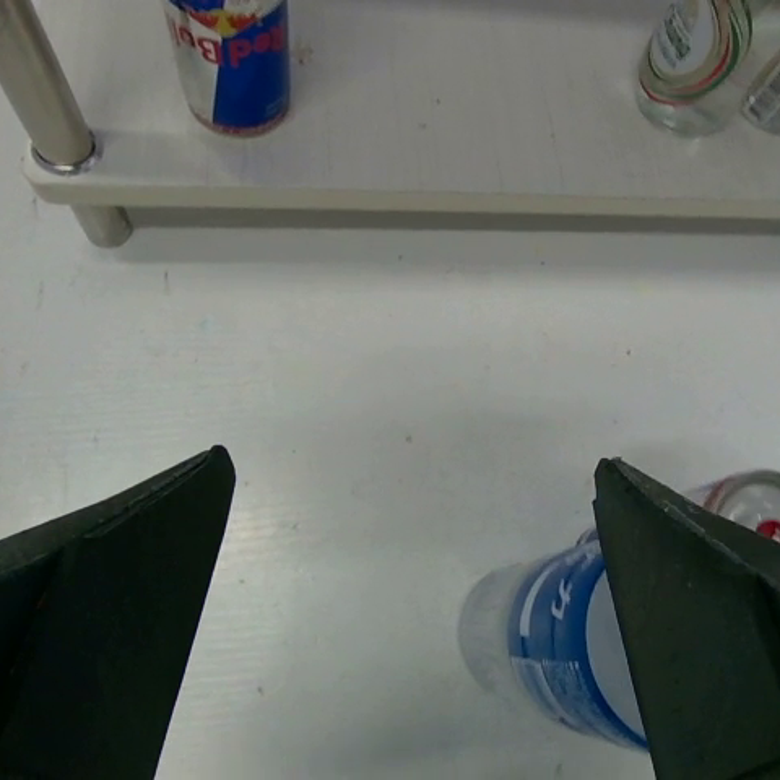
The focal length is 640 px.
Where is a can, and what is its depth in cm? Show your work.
Pixel: (231, 41)
Edges: (177, 68), (290, 68)
Apparent size = 290 - 177 = 113 px
Actual size ≈ 5.0 cm
Distance from the camera = focal length · actual size / apparent size = 640 · 5.0 / 113 = 28.3 cm
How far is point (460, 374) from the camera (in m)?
0.368
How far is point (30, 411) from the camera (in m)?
0.319
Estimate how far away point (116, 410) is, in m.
0.327
